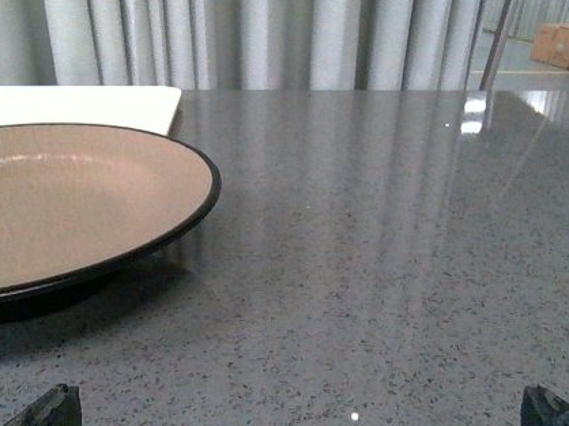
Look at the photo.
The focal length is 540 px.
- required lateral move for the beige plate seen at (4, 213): Left
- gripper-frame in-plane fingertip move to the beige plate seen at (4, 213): Left by 15.3 cm and down by 5.7 cm
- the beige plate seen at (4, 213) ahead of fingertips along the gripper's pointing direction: 22.3 cm
